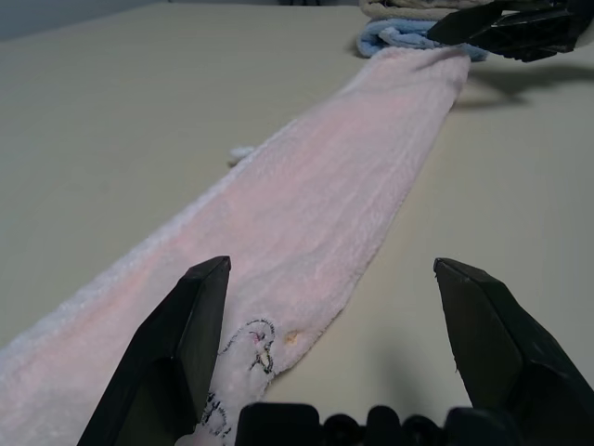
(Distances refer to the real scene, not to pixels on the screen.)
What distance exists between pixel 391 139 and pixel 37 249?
0.259 metres

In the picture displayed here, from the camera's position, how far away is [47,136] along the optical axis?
14.22 inches

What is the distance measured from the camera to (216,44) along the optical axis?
59.6cm

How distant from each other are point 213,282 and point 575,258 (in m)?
0.197

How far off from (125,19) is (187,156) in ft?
2.247

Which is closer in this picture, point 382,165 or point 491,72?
point 382,165

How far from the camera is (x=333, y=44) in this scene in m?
0.556

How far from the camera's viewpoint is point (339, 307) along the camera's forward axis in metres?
0.177

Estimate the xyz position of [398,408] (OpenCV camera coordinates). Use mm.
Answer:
(40, 72, 144)

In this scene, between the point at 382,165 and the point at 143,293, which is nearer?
the point at 143,293

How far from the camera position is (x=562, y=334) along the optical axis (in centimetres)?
16.3

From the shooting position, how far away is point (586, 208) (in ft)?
0.746

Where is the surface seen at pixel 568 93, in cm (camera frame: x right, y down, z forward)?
(27.1, -13.2, 36.3)

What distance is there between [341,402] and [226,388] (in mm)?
46

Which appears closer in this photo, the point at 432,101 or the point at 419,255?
the point at 419,255

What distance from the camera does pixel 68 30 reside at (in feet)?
2.422

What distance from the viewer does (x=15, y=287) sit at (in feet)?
0.674
